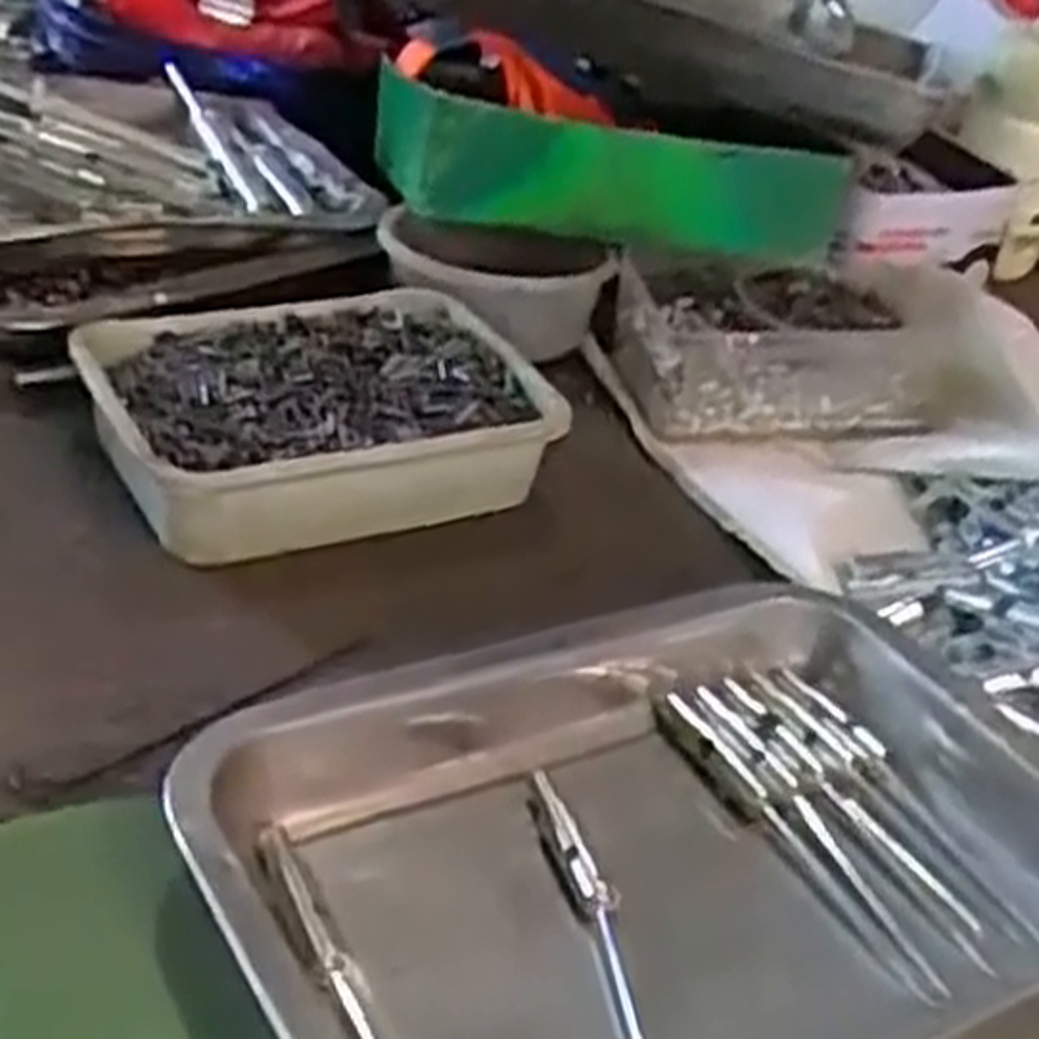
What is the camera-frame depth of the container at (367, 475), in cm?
58.8
